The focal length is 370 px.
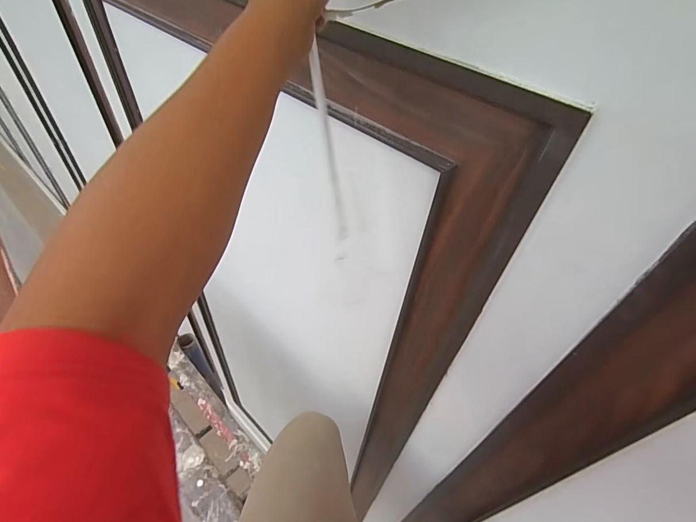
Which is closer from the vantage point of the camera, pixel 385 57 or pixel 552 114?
pixel 552 114

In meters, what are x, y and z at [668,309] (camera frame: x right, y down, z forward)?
(0.266, 0.040, 0.306)

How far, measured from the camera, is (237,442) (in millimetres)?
730

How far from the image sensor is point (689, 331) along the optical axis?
12.06 inches

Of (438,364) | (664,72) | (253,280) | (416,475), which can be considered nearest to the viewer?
(664,72)

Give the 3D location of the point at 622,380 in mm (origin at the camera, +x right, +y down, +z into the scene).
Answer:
(275, 120, 371)

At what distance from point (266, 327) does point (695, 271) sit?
93.5 cm

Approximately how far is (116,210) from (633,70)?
0.34 meters

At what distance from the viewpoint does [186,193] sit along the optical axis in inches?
8.08

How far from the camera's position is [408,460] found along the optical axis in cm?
83.5

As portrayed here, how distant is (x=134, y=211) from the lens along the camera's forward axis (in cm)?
19.1

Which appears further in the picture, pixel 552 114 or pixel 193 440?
pixel 193 440

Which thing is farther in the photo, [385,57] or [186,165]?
[385,57]

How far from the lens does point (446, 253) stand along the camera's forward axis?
45.3cm

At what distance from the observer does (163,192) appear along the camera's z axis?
199 millimetres

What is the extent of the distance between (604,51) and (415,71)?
15.3 centimetres

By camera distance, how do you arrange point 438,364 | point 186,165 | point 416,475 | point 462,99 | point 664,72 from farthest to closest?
point 416,475 > point 438,364 > point 462,99 > point 664,72 > point 186,165

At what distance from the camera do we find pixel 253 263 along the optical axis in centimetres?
95.5

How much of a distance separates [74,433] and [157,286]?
2.95 inches

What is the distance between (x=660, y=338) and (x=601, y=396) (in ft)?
0.37

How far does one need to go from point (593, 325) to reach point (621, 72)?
0.737ft

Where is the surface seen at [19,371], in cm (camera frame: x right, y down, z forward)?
(-14.2, 4.8, 16.0)

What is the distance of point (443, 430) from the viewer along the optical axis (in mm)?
653
